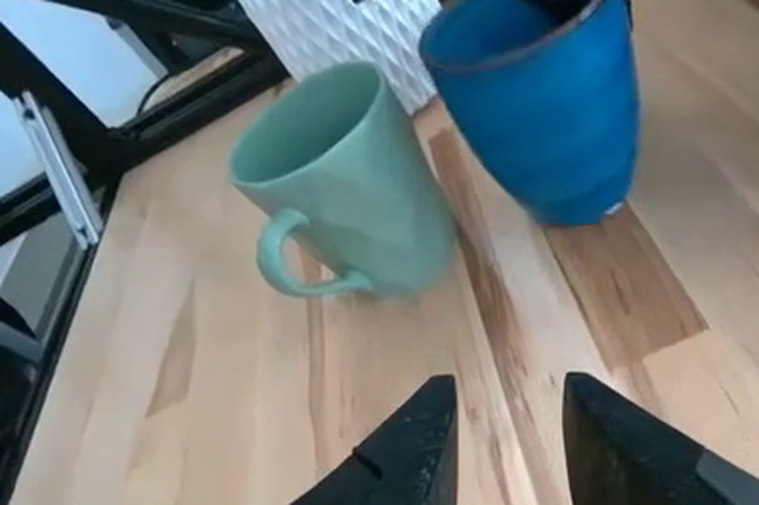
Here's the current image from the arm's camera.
check: width of the green mug at pixel 331,169 < 200 mm? Write 1 for yes and 0 for no. Answer: 1
how far apart the blue mug at pixel 534,75 and the green mug at pixel 331,169 Answer: About 94 mm.
